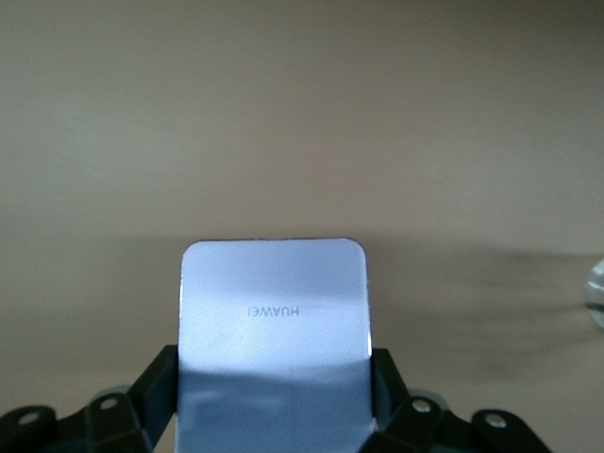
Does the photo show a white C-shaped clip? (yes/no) No.
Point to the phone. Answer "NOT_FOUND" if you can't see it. x=274, y=320
